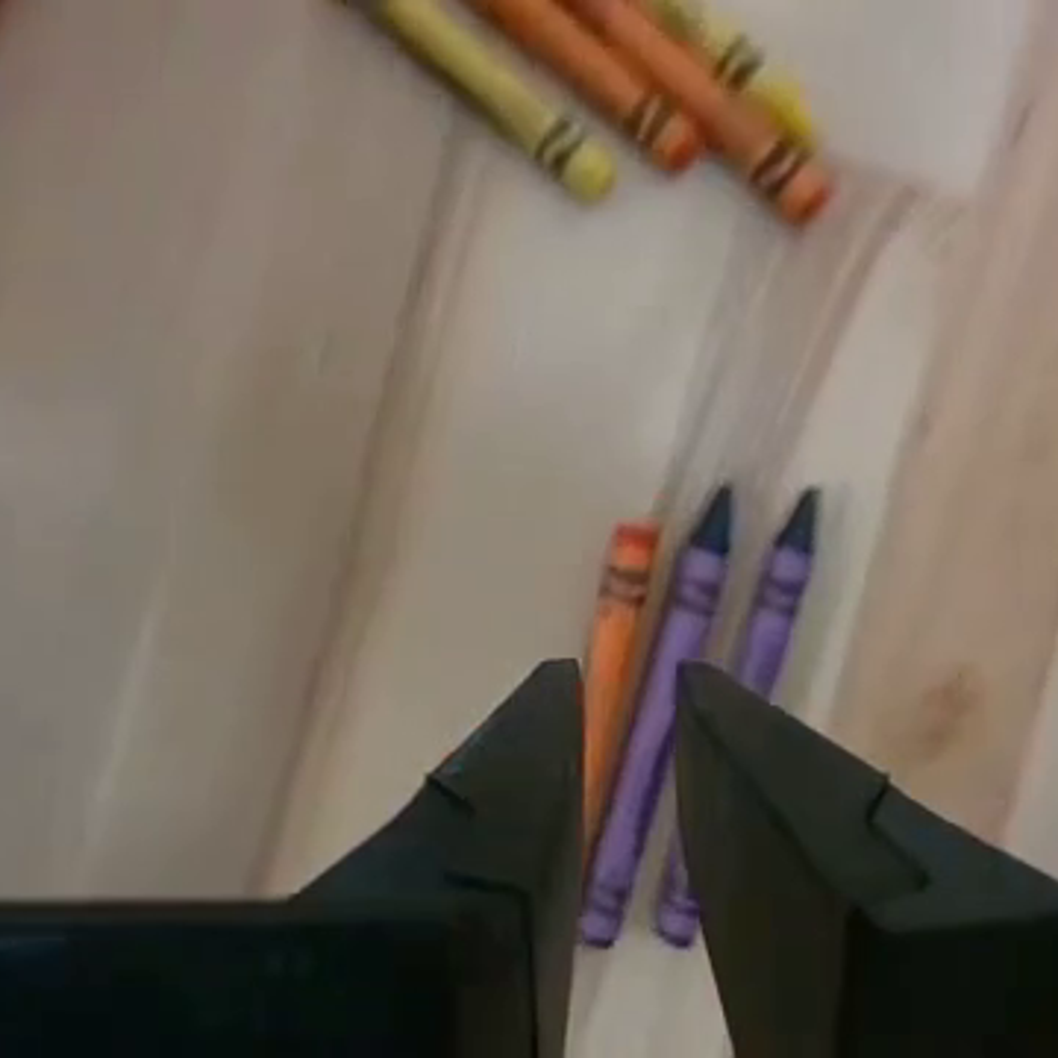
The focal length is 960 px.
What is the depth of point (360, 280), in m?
0.179
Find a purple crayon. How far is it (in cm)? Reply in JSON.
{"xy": [706, 548], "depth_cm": 17.9}
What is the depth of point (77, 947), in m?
0.035
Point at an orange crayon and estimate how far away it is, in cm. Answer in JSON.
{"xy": [603, 69], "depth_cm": 17.2}
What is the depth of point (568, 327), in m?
0.181
